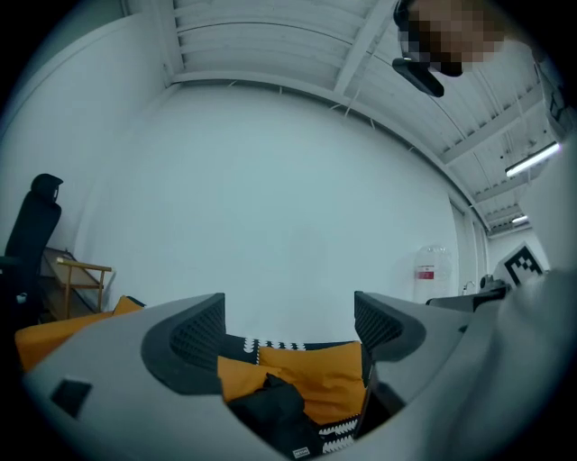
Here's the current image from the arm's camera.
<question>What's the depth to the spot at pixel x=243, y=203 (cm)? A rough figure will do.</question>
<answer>74 centimeters</answer>
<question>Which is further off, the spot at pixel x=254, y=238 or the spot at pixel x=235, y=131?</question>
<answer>the spot at pixel x=235, y=131</answer>
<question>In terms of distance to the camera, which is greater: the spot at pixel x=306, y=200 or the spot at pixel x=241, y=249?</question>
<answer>the spot at pixel x=306, y=200</answer>
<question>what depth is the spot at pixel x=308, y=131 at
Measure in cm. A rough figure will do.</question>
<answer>101 centimeters</answer>
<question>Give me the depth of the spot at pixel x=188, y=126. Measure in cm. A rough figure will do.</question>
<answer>79 centimeters</answer>
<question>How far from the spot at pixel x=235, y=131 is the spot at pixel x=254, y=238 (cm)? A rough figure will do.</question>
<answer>83 centimeters</answer>
